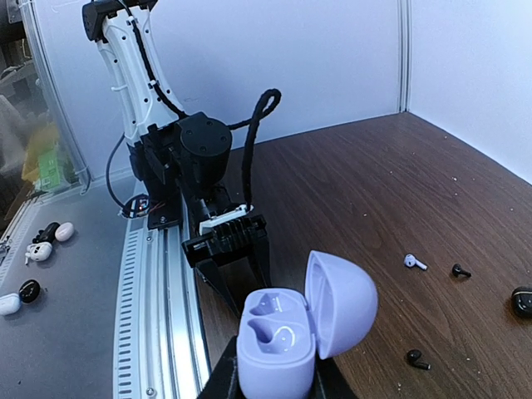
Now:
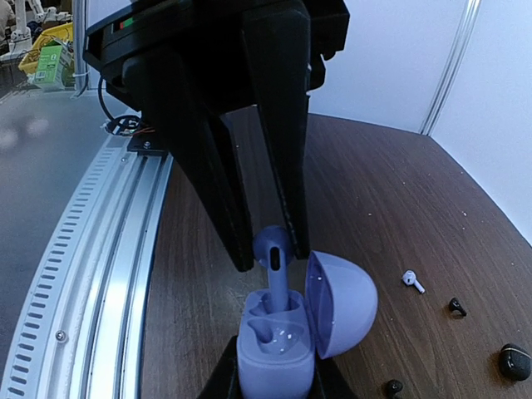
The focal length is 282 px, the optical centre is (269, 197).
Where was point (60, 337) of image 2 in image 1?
[150, 393]
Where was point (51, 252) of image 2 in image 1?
[120, 332]
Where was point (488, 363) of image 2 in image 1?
[502, 311]
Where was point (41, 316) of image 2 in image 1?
[130, 382]
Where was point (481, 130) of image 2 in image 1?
[451, 90]
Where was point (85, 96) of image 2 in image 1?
[93, 188]
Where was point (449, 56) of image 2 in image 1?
[398, 31]
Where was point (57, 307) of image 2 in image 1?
[140, 372]
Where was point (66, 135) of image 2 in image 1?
[91, 230]
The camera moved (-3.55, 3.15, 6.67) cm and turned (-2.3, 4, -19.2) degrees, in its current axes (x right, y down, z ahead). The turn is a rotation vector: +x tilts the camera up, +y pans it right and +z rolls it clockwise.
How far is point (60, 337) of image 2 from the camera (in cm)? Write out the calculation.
Same point in image 1: (150, 393)
Lens distortion: too large to triangulate
Estimated depth: about 17.7 cm
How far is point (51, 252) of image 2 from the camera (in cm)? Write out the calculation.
Same point in image 1: (120, 332)
Lens distortion: too large to triangulate
Estimated depth: about 23.9 cm
